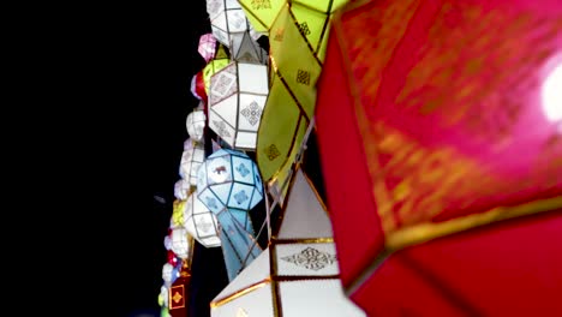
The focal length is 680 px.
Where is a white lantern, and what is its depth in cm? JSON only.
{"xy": [238, 102], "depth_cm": 203.0}
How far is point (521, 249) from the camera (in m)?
1.002
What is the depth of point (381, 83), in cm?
114.7
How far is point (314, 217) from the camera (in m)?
1.783
